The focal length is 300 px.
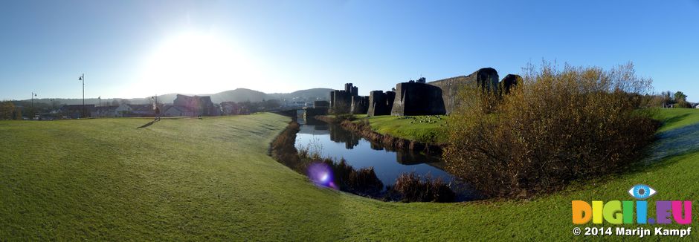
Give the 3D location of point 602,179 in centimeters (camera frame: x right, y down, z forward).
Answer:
(879, 203, 1034)

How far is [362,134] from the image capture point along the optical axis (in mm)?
48062

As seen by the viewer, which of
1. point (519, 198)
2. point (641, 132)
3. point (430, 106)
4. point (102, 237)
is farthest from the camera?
point (430, 106)

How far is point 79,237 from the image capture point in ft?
21.8

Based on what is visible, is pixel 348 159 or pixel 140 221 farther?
pixel 348 159

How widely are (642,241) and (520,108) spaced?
315 inches

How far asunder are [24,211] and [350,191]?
40.7ft

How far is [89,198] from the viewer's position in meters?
8.28

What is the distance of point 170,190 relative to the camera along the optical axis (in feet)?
33.4

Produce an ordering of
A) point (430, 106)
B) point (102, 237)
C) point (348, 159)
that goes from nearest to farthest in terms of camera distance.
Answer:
point (102, 237) < point (348, 159) < point (430, 106)

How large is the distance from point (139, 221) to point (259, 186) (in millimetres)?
4961

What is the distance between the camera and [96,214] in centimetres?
755

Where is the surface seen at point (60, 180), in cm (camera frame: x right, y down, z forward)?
(-874, 181, 901)

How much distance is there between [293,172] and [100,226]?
11178 millimetres

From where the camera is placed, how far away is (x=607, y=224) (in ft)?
23.2

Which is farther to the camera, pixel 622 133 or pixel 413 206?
pixel 622 133

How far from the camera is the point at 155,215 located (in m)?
8.16

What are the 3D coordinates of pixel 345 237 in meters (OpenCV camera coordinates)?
(-0.12, 3.36, 8.55)

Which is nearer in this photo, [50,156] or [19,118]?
[50,156]

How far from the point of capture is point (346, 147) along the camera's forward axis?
3584cm

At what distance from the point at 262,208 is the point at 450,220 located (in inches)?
239

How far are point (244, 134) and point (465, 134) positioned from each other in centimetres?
2717

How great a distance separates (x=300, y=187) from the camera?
13.8m
